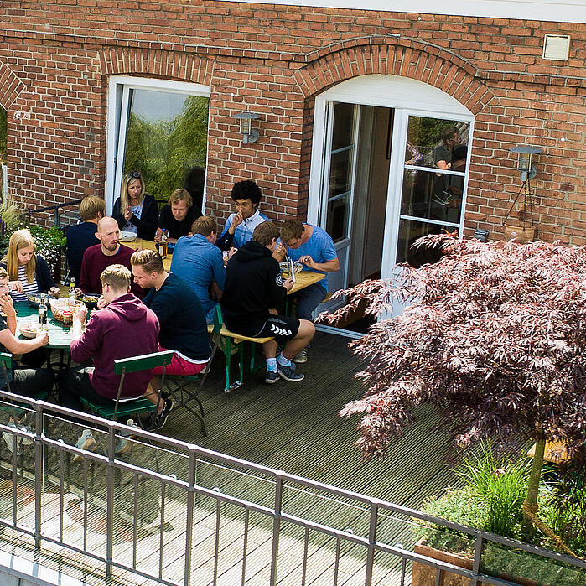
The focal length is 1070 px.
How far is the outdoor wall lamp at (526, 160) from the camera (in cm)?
885.2
